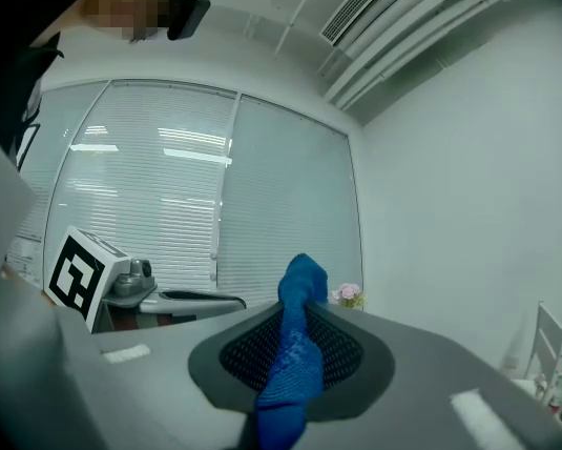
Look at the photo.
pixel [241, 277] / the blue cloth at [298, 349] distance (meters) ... 0.834
